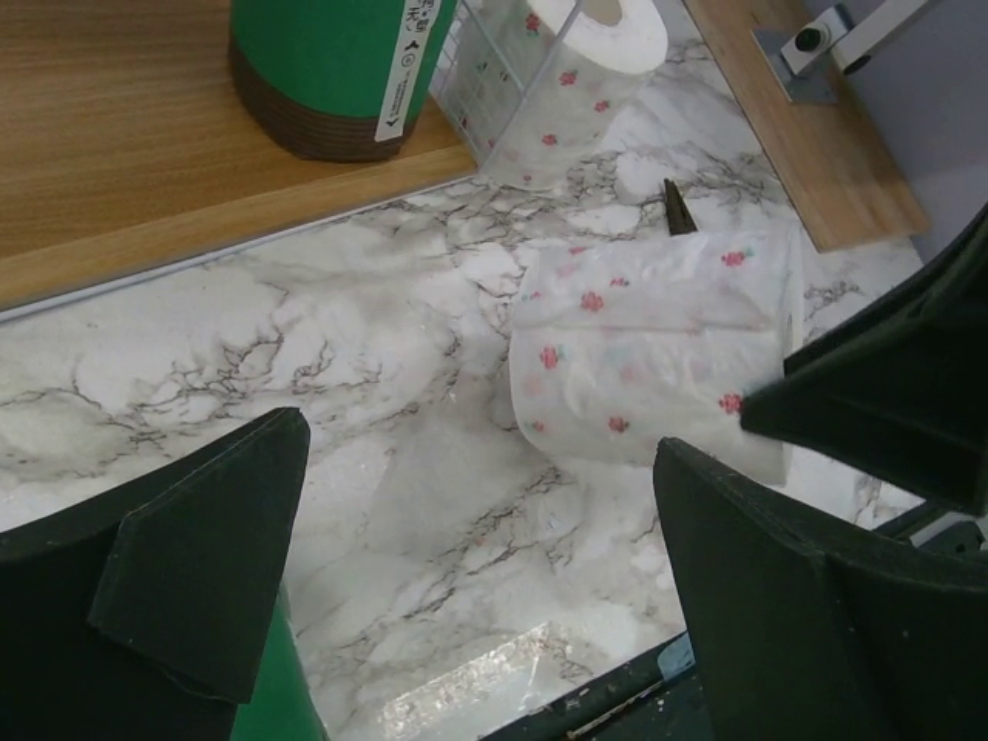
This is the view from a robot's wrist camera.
Sweeping your eyes across this photo in one direction, from which side, left or right, should you start so that the green roll located at <331, 73> is seen before the white roll located at <615, 42>?

left

Which would be the incorrect pick if the instruction was 'take the one on the right in this view', the white roll located at <615, 42> or the green roll located at <331, 73>?

the green roll

